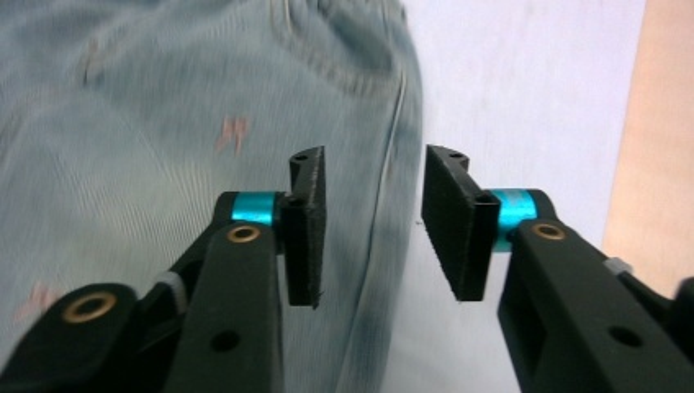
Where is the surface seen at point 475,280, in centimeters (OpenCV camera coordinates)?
(3.1, 2.1, 8.6)

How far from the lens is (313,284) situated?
0.089m

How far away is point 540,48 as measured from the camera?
0.677 feet

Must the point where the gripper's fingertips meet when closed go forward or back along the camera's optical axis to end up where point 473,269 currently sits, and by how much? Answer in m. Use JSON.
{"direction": "back", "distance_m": 0.028}

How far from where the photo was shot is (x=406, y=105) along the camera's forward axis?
0.176 m

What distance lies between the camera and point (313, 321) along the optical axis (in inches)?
4.86

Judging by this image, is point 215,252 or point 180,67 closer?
point 215,252

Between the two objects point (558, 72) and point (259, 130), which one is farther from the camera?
point (558, 72)

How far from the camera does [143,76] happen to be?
187 mm

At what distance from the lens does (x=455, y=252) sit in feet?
0.295

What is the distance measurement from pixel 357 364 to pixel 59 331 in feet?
0.280

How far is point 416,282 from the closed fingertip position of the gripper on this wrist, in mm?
40

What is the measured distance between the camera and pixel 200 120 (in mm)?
175

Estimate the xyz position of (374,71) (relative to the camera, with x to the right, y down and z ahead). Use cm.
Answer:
(1.4, -6.5, 18.7)

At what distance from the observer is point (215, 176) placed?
15.8 centimetres

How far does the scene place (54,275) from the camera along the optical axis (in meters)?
0.130

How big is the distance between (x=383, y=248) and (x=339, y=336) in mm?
38

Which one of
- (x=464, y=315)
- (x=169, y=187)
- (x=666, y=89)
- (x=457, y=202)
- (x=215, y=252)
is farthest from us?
(x=666, y=89)

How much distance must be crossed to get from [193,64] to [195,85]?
15 mm

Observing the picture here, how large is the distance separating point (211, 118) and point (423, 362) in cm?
14.3

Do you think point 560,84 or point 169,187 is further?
point 560,84

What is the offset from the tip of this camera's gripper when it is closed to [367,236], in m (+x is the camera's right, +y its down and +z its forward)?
(0.000, 0.010, 0.032)

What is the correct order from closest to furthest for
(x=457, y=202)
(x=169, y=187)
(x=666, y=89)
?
(x=457, y=202) < (x=169, y=187) < (x=666, y=89)

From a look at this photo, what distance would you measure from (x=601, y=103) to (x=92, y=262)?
243 millimetres

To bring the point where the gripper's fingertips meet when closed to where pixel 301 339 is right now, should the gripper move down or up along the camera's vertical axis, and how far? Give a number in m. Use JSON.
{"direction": "down", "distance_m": 0.043}

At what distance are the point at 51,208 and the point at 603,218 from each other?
23.1cm

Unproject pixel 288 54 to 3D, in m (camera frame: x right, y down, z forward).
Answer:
(-0.031, -0.077, 0.193)
